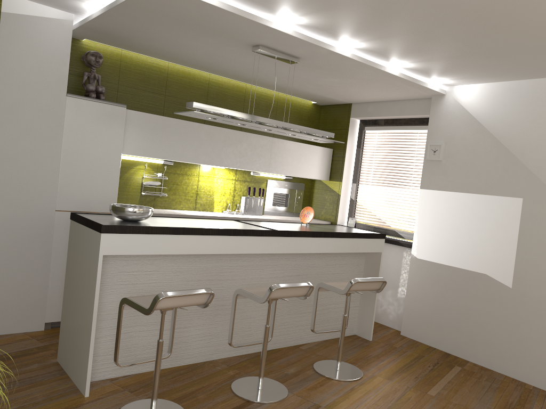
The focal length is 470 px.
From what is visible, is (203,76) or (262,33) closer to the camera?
(262,33)

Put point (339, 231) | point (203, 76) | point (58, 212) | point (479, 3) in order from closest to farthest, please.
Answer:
point (479, 3), point (58, 212), point (339, 231), point (203, 76)

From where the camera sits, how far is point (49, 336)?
13.2 feet

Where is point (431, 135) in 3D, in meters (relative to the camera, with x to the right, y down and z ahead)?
(1.72, -0.75, 5.13)

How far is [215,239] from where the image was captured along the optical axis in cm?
358

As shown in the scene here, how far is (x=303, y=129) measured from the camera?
439cm

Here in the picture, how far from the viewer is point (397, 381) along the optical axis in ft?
12.9

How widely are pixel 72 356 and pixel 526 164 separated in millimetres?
4143

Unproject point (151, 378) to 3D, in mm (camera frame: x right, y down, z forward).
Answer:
(-893, 1276, 3465)

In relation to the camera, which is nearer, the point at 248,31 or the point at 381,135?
the point at 248,31

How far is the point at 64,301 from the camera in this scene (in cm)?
352

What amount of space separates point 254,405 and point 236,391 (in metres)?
0.20

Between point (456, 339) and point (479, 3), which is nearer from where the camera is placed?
point (479, 3)

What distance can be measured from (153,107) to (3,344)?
2663 mm

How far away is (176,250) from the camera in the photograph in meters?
3.38

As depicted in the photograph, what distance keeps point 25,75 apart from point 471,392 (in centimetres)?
449

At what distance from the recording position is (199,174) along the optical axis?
550 cm

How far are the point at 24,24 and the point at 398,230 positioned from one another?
14.4 ft

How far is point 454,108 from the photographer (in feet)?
16.2

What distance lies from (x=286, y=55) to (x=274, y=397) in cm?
281

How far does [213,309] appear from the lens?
3.88 m

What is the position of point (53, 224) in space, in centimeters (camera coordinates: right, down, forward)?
(-191, 17, 411)

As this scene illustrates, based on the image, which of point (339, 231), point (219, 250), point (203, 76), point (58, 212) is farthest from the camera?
point (203, 76)
